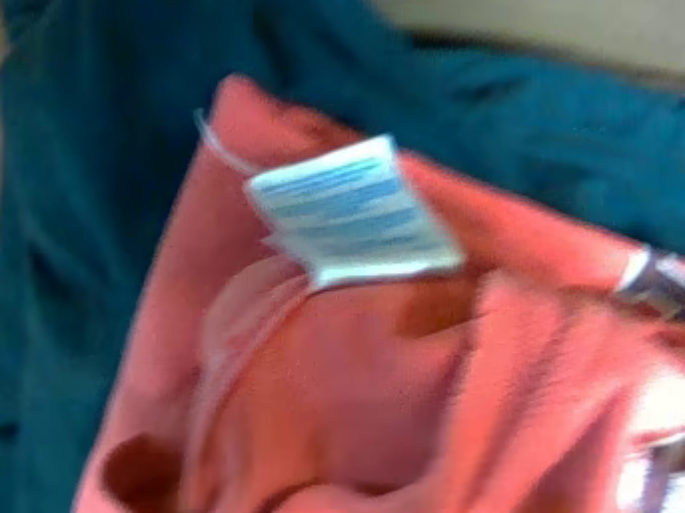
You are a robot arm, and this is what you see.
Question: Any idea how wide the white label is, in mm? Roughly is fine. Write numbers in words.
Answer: thirty-four millimetres

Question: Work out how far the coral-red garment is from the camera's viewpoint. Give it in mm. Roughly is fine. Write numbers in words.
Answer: one hundred twenty-six millimetres

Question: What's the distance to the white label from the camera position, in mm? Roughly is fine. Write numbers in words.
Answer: one hundred forty-five millimetres

